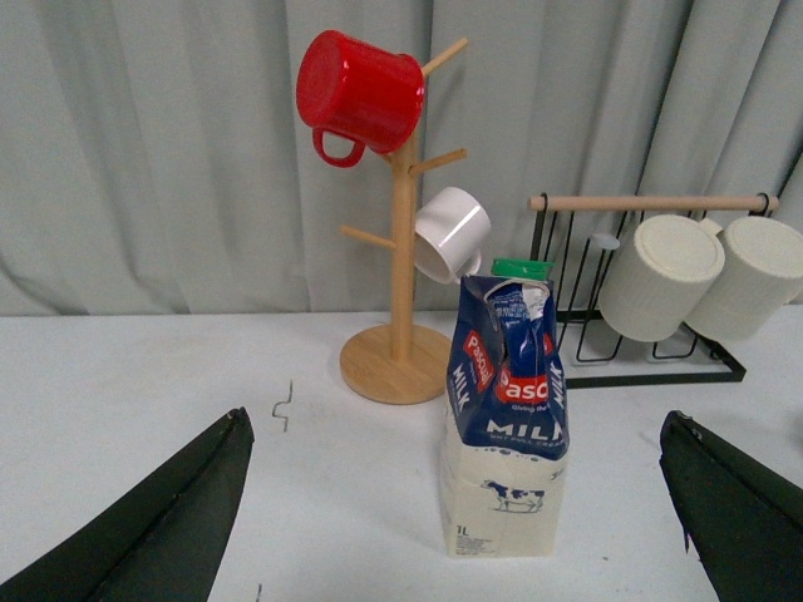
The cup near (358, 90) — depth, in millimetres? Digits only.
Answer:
329
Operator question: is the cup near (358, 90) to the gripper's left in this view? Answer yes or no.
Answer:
yes
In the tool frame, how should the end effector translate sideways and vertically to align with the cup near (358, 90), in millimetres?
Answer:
37 left, 29 up
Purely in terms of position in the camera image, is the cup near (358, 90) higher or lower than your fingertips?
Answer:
higher
